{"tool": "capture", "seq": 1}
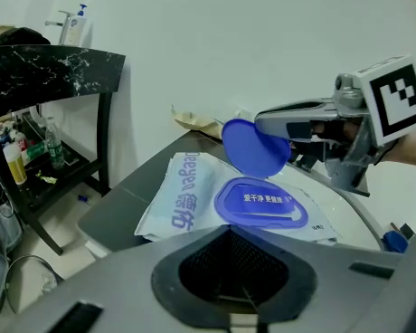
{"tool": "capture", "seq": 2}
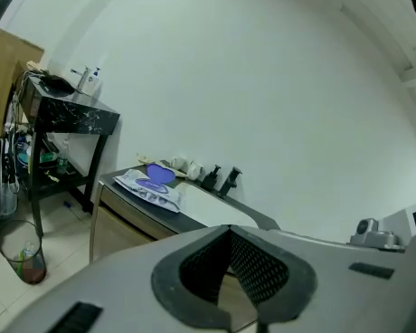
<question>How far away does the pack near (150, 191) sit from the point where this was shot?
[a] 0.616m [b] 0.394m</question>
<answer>[b]</answer>
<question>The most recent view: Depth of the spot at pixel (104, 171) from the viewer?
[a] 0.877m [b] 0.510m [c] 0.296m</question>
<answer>[a]</answer>
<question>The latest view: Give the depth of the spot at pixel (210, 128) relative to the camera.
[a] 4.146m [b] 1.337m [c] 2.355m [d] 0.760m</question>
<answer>[d]</answer>
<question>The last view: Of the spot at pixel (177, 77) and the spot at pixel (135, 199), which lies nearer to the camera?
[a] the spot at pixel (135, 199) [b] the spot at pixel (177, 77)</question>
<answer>[a]</answer>
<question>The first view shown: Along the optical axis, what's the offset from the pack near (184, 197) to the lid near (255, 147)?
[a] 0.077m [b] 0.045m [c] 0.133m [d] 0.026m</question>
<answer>[a]</answer>
